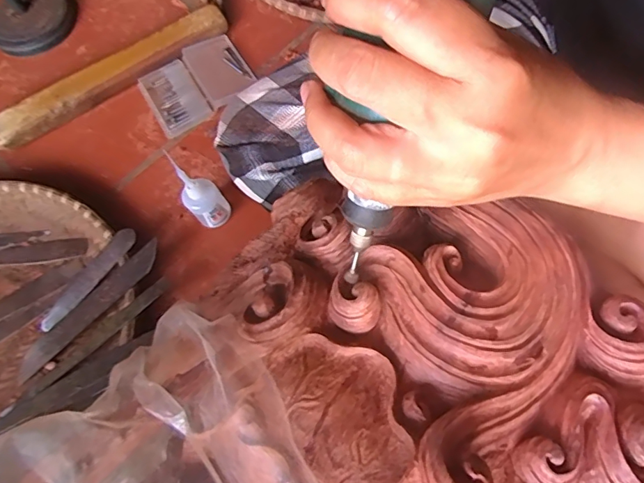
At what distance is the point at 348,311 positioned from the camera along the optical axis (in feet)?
0.76

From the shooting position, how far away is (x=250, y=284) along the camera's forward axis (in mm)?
276

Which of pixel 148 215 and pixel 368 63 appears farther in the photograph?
pixel 148 215

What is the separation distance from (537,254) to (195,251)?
366 mm

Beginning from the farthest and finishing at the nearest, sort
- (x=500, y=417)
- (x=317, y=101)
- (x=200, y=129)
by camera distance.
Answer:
(x=200, y=129) > (x=500, y=417) > (x=317, y=101)

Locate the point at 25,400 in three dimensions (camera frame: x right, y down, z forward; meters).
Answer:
(-0.276, 0.149, 0.454)

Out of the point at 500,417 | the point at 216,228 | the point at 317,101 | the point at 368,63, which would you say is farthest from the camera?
the point at 216,228

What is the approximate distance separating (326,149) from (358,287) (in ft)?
0.28

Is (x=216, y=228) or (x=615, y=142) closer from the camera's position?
(x=615, y=142)

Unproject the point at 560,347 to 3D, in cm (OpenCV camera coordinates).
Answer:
(12.1, 5.4, 22.2)

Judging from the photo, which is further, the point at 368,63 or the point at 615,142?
the point at 615,142

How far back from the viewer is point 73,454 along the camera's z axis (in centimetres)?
21.9

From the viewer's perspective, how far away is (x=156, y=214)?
534 millimetres

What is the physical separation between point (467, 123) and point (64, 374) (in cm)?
45.3

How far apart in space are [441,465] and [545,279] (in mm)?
111

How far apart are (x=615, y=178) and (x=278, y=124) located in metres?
0.28

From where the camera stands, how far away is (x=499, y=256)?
244mm

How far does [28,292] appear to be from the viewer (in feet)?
1.65

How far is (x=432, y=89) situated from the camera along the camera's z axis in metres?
0.15

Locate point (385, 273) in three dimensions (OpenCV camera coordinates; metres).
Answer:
(0.035, 0.017, 0.244)

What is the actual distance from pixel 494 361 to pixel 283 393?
0.341 ft

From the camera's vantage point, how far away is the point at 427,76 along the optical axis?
14.6 cm

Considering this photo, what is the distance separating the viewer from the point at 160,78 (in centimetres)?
59.4
